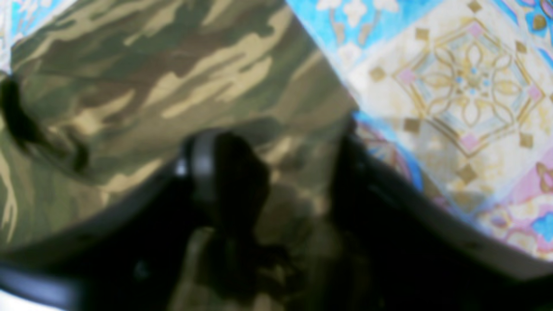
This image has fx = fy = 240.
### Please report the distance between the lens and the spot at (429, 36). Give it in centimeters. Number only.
13

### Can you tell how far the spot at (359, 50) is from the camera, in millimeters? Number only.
131

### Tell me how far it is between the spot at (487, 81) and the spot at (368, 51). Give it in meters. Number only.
0.06

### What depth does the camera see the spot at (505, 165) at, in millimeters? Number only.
113

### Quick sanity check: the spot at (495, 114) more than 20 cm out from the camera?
No.

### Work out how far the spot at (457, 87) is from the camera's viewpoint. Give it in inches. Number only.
5

